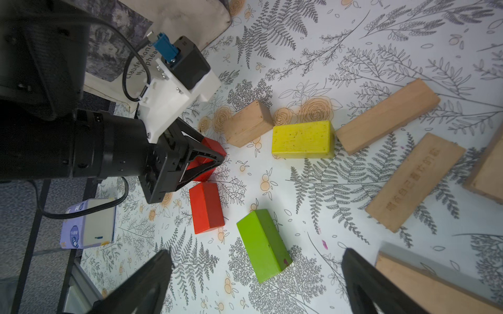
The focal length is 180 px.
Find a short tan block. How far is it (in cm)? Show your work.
Pixel: (248, 123)
Edges: (239, 111), (255, 138)
Size in the image = sqrt((255 - 239)^2 + (138 - 111)^2) = 31 px
True size: about 3.9 cm
Depth = focal length * true size / size in the image = 180 * 3.9 / 31 = 22.6 cm
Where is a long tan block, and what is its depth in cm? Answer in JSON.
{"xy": [387, 116], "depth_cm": 15.6}
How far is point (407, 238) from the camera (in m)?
0.145
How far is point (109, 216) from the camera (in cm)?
41.6
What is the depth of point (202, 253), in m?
0.261
